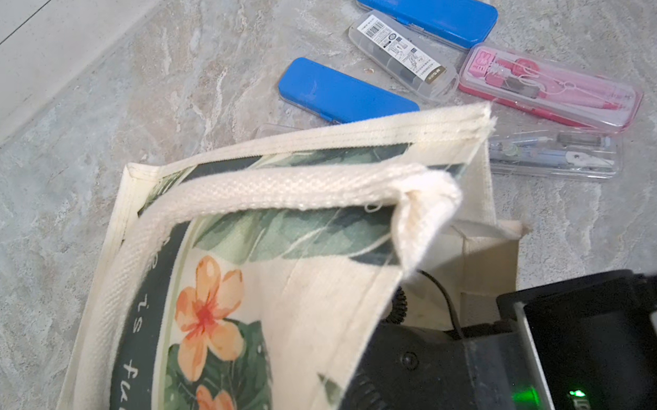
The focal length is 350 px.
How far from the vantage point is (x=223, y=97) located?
17.34 inches

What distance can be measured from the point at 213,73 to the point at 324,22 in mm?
150

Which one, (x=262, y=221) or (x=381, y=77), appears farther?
(x=381, y=77)

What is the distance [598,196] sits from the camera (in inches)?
14.24

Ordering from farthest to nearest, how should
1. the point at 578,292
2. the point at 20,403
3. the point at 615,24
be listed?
the point at 615,24 > the point at 20,403 > the point at 578,292

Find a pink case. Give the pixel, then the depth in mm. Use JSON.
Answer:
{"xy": [549, 86], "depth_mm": 402}

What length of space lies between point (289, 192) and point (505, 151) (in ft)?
1.081

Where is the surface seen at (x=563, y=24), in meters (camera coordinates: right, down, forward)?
(0.247, -0.176, 0.439)

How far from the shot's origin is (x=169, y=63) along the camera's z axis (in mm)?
469

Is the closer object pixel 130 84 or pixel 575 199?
pixel 575 199

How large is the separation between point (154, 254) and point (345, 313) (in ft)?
0.343

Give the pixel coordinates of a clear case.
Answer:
(554, 157)

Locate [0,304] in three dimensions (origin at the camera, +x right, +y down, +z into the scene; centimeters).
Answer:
(-37.9, 10.5, 35.4)

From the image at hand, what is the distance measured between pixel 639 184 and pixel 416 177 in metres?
0.374

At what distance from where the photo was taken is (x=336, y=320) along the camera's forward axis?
0.084 meters

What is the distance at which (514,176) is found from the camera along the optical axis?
37.5cm

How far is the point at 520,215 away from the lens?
359 mm

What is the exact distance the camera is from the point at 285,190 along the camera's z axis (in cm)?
11.3

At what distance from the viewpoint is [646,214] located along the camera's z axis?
0.352 meters
